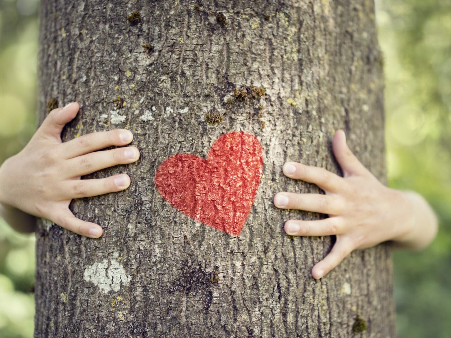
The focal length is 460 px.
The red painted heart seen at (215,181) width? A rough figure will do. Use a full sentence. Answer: The true width of the red painted heart seen at (215,181) is 11 cm.
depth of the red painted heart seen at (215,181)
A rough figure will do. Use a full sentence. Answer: The red painted heart seen at (215,181) lies at roughly 49 cm from the camera.
